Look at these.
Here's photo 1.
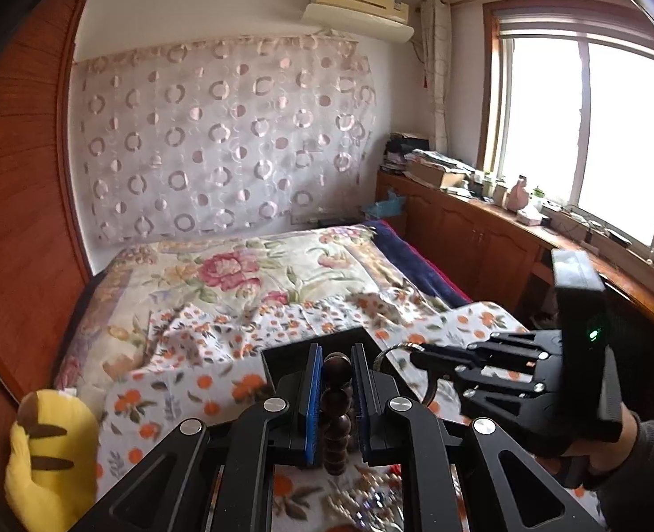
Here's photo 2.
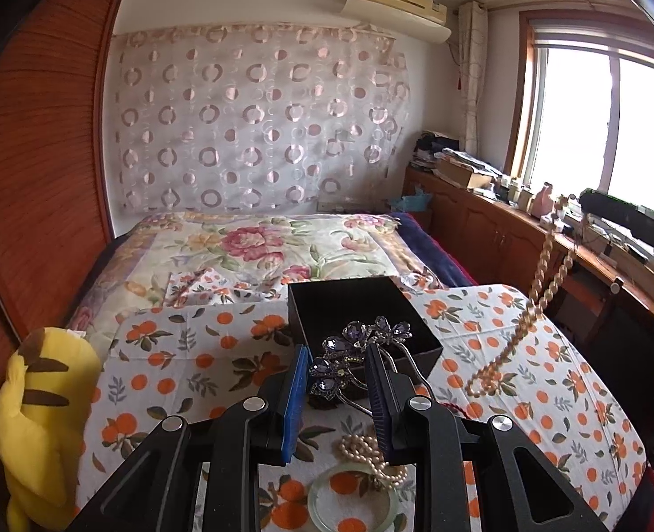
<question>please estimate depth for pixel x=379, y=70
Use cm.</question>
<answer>170.5 cm.</answer>
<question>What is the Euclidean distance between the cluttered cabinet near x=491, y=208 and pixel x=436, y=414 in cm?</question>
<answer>168.1 cm.</answer>
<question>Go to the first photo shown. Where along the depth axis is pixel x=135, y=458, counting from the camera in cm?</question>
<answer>18.6 cm.</answer>
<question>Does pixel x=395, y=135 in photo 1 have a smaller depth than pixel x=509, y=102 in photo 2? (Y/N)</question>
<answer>N.</answer>
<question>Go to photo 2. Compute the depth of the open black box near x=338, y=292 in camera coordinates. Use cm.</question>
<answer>32.3 cm.</answer>
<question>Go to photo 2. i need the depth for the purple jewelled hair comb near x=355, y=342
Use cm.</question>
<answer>13.2 cm.</answer>
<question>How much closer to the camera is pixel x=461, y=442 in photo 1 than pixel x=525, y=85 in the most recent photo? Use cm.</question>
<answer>119.2 cm.</answer>
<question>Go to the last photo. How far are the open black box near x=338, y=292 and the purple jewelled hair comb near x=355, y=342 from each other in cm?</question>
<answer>19.2 cm.</answer>
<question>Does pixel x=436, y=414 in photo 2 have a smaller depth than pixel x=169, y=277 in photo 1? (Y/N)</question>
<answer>Y.</answer>
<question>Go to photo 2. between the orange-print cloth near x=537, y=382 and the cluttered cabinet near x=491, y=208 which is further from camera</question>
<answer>The cluttered cabinet.</answer>
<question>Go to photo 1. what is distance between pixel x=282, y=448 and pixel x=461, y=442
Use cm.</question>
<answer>5.1 cm.</answer>
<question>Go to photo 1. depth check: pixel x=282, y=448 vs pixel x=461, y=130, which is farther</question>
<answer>Pixel x=461, y=130.</answer>
